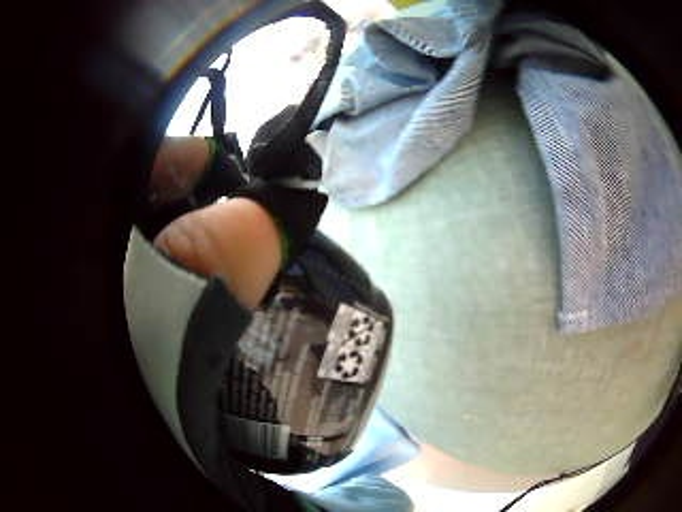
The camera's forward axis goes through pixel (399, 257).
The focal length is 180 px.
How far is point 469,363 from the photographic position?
0.360 feet

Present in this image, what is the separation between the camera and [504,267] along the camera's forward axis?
9.4 cm

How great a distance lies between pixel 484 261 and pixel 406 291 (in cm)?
6.8

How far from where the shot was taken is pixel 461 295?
0.369 ft

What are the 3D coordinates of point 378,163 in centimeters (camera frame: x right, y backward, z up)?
(-1.9, -13.9, 8.4)

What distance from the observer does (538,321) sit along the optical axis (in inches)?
3.15

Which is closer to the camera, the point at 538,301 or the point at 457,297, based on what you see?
the point at 538,301

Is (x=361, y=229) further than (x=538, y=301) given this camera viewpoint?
Yes

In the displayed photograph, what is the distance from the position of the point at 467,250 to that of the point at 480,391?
4.52 inches

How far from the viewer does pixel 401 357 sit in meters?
0.153

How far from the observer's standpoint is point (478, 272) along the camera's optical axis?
0.104m

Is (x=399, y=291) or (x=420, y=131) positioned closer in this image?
(x=420, y=131)

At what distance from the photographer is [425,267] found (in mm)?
129

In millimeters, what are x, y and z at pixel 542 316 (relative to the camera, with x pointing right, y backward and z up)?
(86, -78, -35)

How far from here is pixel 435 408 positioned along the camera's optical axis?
0.131 metres

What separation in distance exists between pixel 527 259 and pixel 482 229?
3.3cm

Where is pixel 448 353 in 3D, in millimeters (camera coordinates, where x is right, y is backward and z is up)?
(38, -121, -74)

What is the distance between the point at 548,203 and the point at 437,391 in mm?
171

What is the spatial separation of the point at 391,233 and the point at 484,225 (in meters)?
0.077

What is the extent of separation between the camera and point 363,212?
0.561 ft

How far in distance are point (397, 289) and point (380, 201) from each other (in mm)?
78
